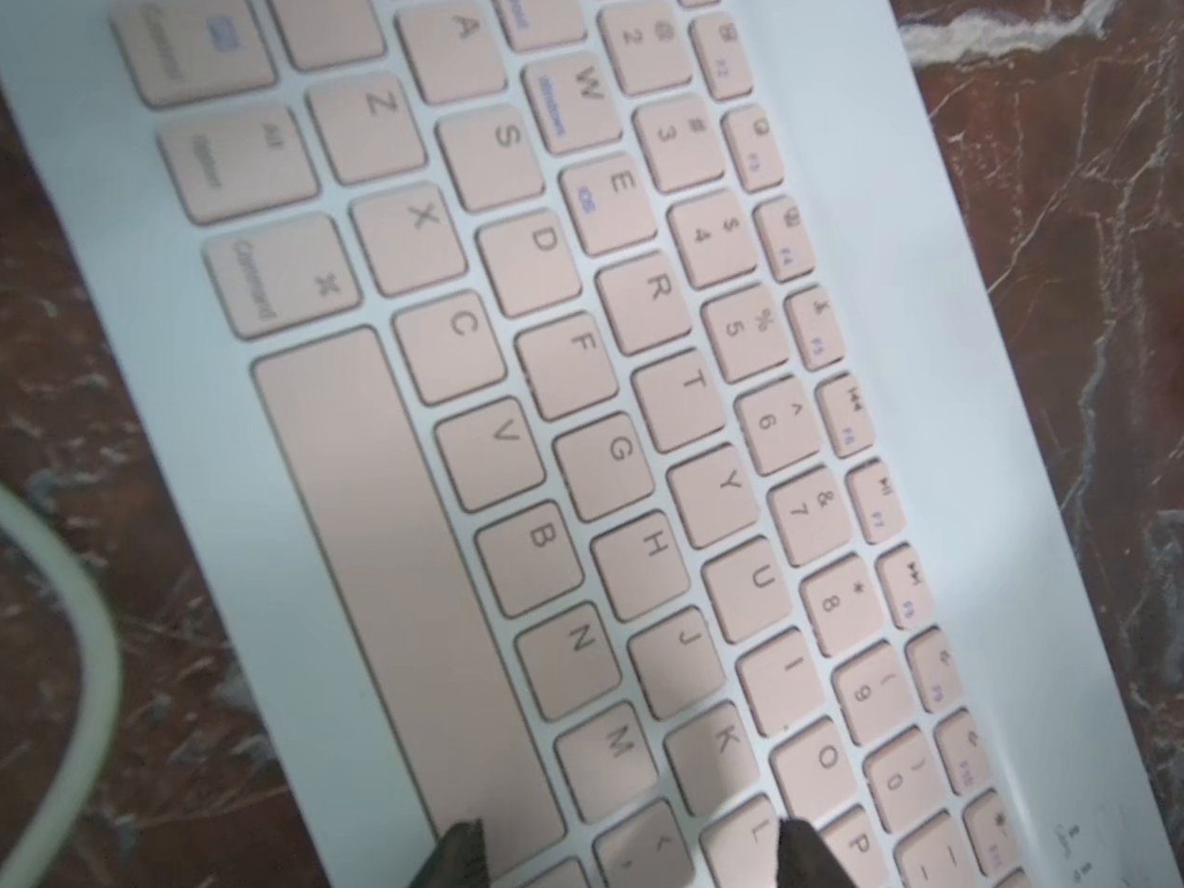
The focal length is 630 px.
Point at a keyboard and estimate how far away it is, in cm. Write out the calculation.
Location: (507, 205)
Edges: (211, 588), (993, 323)
Span in pixels = sqrt((993 - 211)^2 + (588 - 323)^2) = 826 px
Physical span ≈ 15.2 cm
Distance = focal length * physical span / span in pixels = 630 * 15.2 / 826 = 11.6 cm
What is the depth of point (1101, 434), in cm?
14.9
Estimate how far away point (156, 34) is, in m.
0.10
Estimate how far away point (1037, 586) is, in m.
0.14
